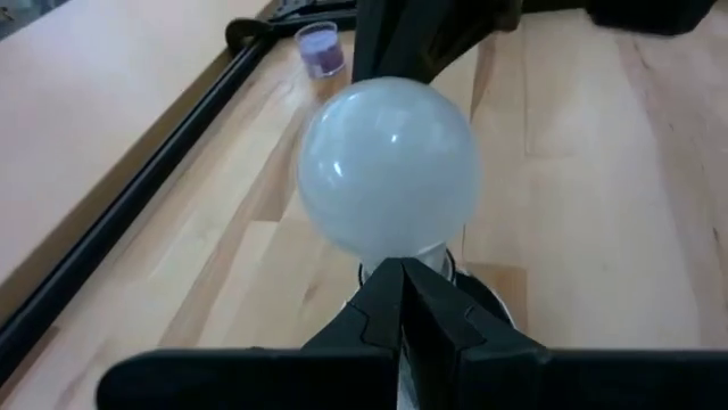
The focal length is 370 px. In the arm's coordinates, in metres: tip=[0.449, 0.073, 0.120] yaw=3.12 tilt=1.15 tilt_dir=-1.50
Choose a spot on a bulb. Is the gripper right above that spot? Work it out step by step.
Bulb: at (387, 165)
Where the gripper would land: (431, 402)
Error right in the image ~ 0.000 m
Error up in the image ~ 0.026 m
Image right, in the arm's axes = (cos(yaw), sin(yaw)) = (cos(3.12), sin(3.12)) = (-1.000, 0.022)
Image up, in the arm's axes = (-sin(yaw), cos(yaw)) = (-0.022, -1.000)
Move = error right * image right + error up * image up = 0.000 * (-1.000, 0.022) + 0.026 * (-0.022, -1.000) = (-0.001, -0.026) m
New position = tip + move = (0.449, 0.073) + (-0.001, -0.026) = (0.448, 0.047) m
Length of the move = sqrt((-0.001)**2 + (-0.026)**2) = 0.026 m
Lined up (within 0.02 m)? 0.026 >= 0.02, so no
